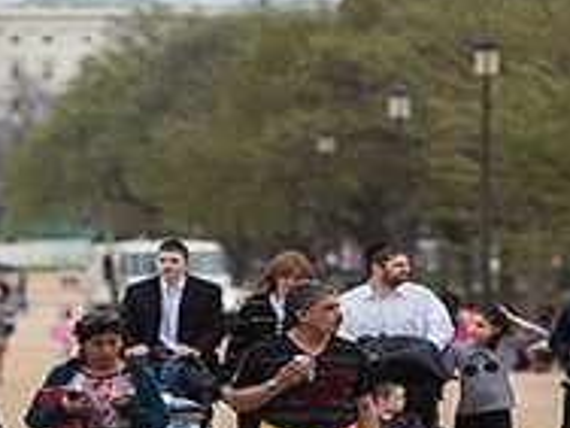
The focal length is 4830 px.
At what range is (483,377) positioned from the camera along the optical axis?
2839 cm

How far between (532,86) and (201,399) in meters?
52.6

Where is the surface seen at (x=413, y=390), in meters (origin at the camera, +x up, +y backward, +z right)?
(-0.98, -27.01, 0.72)

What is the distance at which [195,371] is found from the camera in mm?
26453

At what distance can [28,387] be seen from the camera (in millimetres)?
58867

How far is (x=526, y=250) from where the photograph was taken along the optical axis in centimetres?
7478

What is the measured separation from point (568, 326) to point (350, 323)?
2.91 m

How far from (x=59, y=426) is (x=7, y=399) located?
33467mm

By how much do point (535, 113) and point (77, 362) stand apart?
182 feet

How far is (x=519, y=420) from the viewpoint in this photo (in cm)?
4413

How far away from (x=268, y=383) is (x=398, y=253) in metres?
5.98

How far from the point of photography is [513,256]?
261 ft

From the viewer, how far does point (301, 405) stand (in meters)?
20.5

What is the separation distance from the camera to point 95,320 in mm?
20919

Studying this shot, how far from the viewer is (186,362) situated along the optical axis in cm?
2651

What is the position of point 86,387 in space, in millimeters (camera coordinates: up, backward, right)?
(-744, -20797, -854)

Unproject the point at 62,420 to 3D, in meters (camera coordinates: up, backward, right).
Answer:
(-0.89, -20.75, -0.96)
